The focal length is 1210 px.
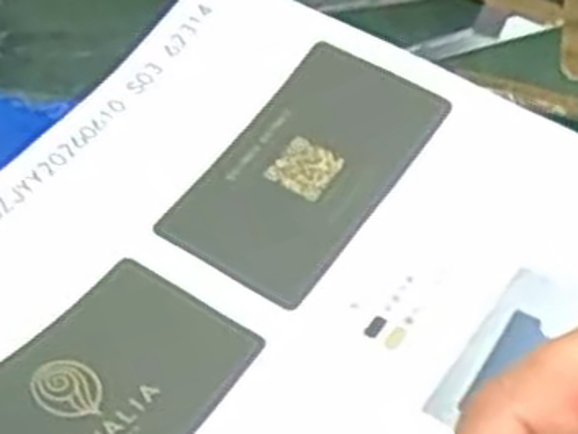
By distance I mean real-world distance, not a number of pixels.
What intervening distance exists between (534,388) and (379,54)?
0.17 meters

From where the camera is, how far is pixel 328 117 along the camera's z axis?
37.4 cm

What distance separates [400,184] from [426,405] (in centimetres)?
7.2

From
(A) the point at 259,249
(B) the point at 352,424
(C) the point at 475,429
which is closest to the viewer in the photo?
(C) the point at 475,429

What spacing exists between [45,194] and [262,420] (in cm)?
10.0

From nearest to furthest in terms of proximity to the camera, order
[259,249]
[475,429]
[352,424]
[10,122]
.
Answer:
1. [475,429]
2. [352,424]
3. [259,249]
4. [10,122]

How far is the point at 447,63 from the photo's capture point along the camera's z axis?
389 millimetres

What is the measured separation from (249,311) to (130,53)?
0.357ft

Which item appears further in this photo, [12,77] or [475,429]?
[12,77]

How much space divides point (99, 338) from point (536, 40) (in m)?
0.18

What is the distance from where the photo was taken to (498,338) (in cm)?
32.5

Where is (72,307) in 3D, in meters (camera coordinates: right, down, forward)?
(-0.060, 0.025, 0.333)

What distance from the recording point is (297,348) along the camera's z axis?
326mm

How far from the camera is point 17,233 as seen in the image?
34.8 centimetres

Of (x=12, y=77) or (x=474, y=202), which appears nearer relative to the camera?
(x=474, y=202)

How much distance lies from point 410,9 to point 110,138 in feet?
0.37

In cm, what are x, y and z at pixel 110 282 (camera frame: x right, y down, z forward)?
(-5.0, 1.8, 33.9)

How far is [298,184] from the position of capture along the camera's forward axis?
0.36m

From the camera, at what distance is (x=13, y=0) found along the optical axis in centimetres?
42.2

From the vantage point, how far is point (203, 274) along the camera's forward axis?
341mm

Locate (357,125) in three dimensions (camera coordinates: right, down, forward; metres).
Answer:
(0.021, -0.028, 0.371)

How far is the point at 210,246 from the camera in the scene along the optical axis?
348 mm

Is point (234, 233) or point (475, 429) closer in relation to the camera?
point (475, 429)
